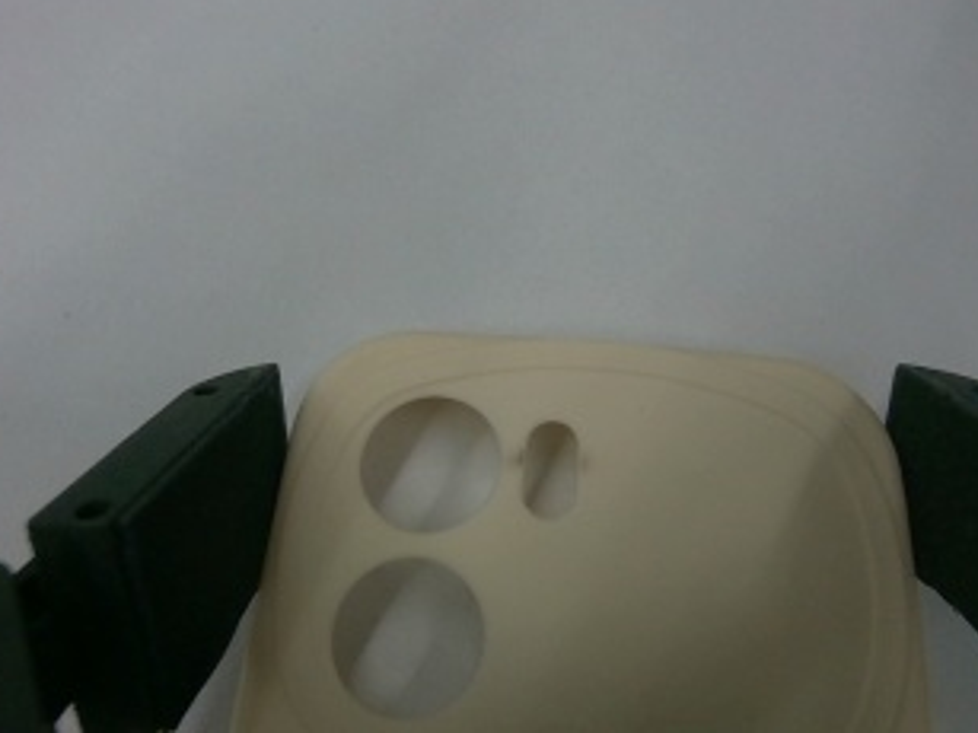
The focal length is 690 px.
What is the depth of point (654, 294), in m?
0.114
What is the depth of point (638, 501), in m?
0.083
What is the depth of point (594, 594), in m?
0.079
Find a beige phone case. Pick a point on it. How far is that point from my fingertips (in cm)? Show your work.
Where the fingertips would meet: pixel (583, 396), depth ≈ 11.4 cm
Beige phone case: pixel (587, 549), depth ≈ 8.1 cm
Ahead = object depth - fingertip depth = 8.1 - 11.4 = -3.3 cm
Right of the fingertips ≈ -0.2 cm
Down from the fingertips ≈ 1.6 cm
Distance = √(ahead² + right² + down²) = √((-3.3)² + (-0.2)² + 1.6²) = 3.7 cm
